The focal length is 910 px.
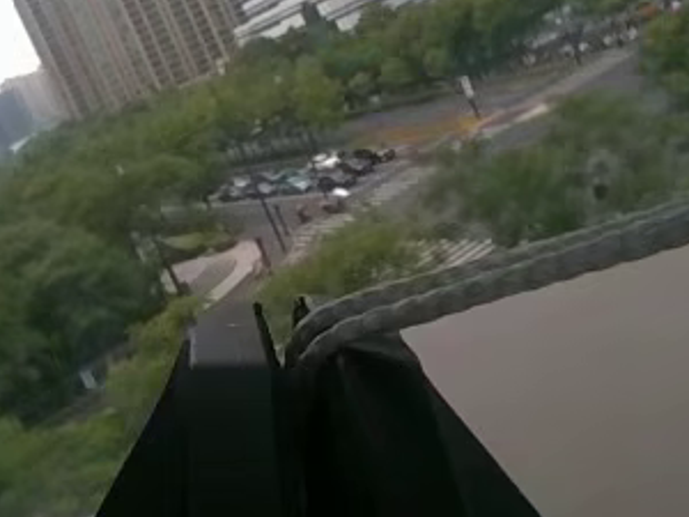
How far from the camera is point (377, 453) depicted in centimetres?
7.1

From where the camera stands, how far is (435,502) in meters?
0.067

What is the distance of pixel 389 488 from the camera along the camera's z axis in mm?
68

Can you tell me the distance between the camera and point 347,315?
8.7cm

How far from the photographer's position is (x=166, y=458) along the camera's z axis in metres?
0.066

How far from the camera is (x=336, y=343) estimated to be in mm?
84

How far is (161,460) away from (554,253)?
0.041 meters

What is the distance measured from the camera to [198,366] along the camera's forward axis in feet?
0.247

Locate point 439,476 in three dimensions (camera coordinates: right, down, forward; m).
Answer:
(0.007, 0.016, 0.070)

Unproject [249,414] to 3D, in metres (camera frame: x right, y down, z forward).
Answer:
(-0.007, 0.012, 0.070)

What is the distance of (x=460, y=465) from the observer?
72mm

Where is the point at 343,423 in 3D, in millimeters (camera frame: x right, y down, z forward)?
(0, 13, 74)

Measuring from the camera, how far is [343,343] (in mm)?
84
